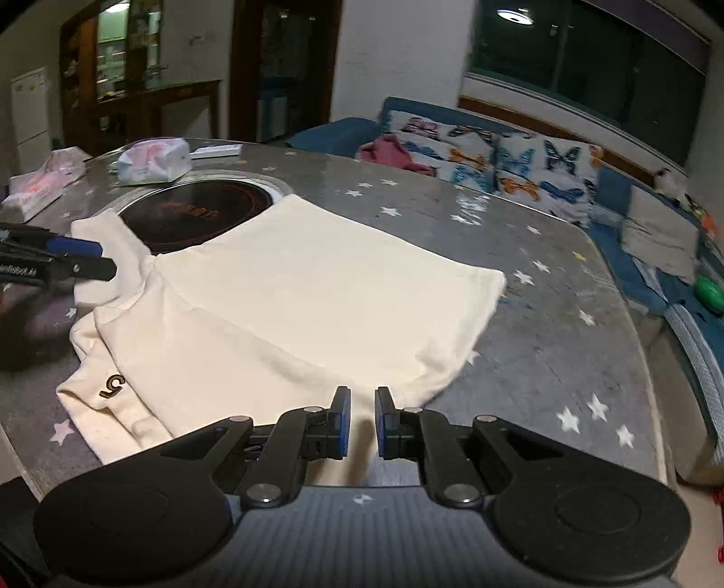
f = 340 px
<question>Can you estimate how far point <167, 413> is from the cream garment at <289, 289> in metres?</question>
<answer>0.15 m</answer>
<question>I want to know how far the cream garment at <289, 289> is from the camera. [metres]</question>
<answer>0.28 m</answer>
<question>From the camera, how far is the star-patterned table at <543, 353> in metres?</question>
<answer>0.27 m</answer>
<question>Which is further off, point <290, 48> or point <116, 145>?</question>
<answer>point <290, 48></answer>
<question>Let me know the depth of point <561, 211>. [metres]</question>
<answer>1.50 m</answer>
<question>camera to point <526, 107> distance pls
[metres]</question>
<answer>1.81 m</answer>
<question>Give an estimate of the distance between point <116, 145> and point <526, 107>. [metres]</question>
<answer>3.62 m</answer>
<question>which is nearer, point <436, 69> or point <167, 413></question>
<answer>point <167, 413></answer>
